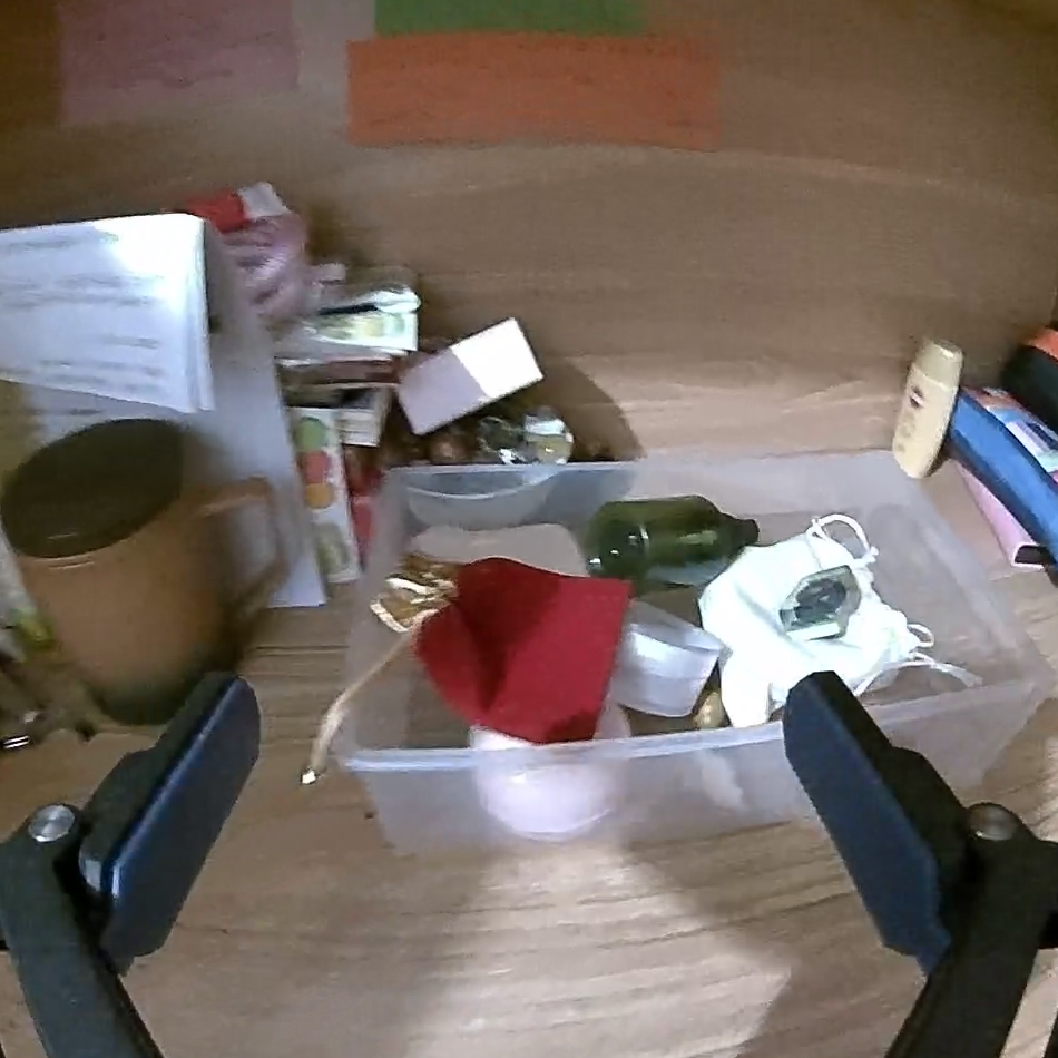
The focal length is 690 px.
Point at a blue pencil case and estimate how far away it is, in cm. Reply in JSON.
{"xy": [1002, 441], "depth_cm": 37.4}
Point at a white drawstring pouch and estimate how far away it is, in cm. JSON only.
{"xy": [767, 663], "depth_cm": 26.3}
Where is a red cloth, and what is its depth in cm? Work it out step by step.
Pixel: (520, 653)
Edges: (423, 623), (611, 669)
Size in the image = √((611 − 423)² + (669 − 623)²) = 194 px
Physical size ≈ 6.5 cm
Distance from the camera = focal length × physical size ÷ size in the image = 690 × 6.5 ÷ 194 = 23.1 cm
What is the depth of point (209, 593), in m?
0.275
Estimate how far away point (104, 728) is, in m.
0.268
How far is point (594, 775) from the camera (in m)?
0.201
